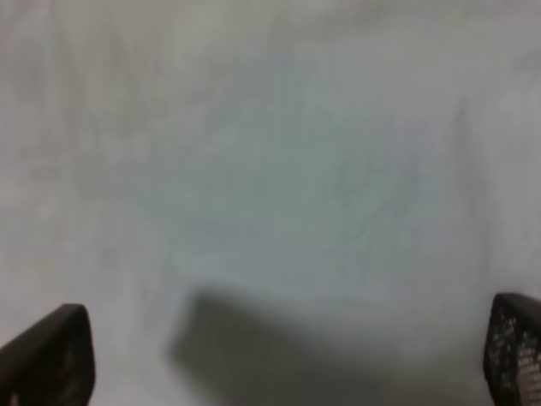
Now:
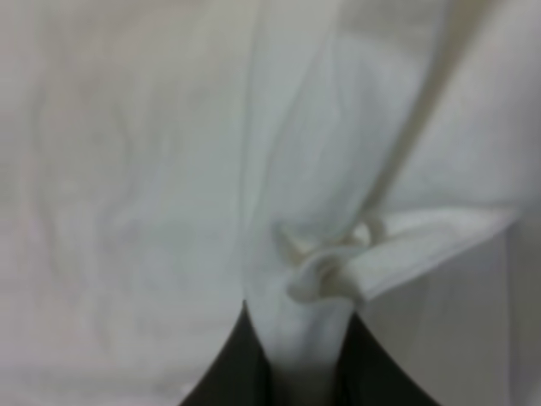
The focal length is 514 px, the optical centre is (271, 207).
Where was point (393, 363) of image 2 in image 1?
on the gripper
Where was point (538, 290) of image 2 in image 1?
out of view
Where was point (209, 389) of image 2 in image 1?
on the gripper
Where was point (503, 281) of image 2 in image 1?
out of view
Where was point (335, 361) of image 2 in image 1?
on the gripper
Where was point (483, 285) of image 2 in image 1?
out of view
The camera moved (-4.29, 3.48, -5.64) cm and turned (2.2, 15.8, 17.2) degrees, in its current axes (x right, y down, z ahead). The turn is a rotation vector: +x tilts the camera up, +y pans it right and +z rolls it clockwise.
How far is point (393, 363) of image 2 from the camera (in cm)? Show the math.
In image 1: it moves with the camera, so can't triangulate
Estimated depth ≈ 8.8 cm
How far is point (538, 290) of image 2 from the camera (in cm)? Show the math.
In image 1: out of view, so can't triangulate
Estimated depth ≈ 16.2 cm
